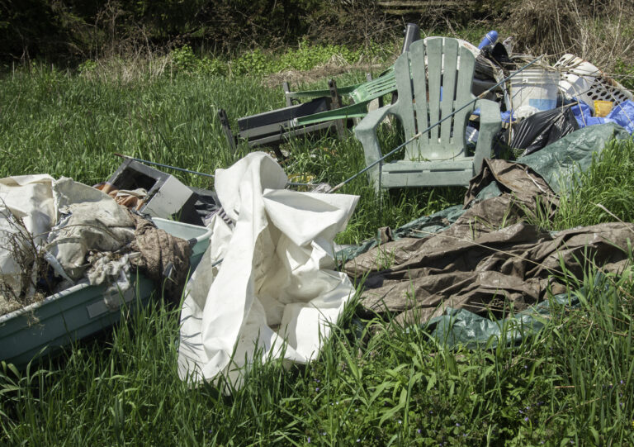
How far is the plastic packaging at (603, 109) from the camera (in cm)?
493.0
